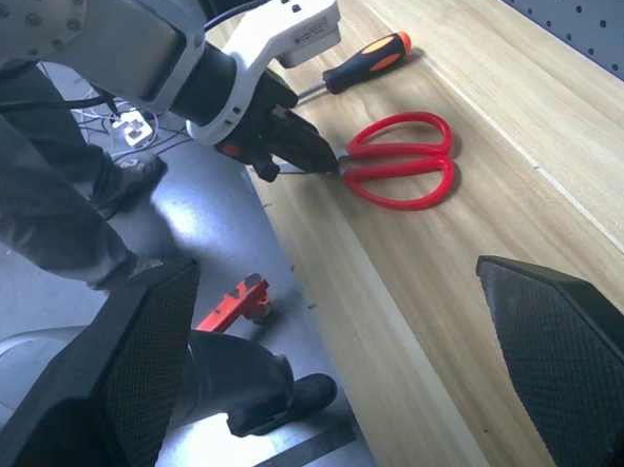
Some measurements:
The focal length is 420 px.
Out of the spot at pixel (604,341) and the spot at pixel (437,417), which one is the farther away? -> spot at pixel (437,417)
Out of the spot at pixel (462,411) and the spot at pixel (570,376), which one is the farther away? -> spot at pixel (462,411)
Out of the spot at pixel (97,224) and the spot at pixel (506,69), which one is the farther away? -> spot at pixel (97,224)
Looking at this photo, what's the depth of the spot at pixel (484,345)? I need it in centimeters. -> 26.6
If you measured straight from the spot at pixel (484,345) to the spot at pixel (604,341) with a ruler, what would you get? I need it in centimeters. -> 21.7
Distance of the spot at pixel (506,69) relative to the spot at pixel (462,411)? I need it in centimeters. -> 30.3
